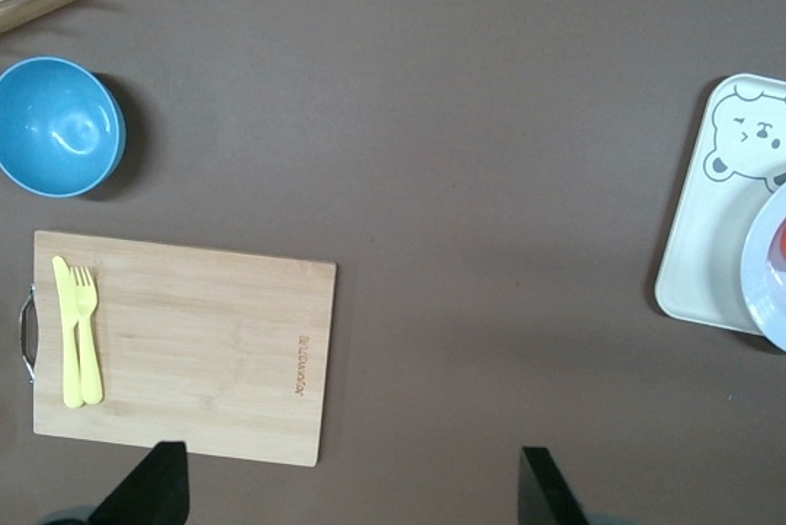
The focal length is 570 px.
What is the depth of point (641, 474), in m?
0.66
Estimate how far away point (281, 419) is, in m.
0.64
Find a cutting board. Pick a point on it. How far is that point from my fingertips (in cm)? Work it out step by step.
Where the fingertips would meet: at (354, 478), depth ~ 16.4 cm
Cutting board: at (195, 346), depth ~ 62.7 cm
Ahead = object depth - fingertip depth = 62.7 - 16.4 = 46.3 cm
Right of the fingertips ~ -20.6 cm
Down from the fingertips ~ 2.9 cm
Distance = sqrt(ahead**2 + right**2 + down**2) = sqrt(46.3**2 + (-20.6)**2 + 2.9**2) = 50.8 cm
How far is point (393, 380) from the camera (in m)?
0.65
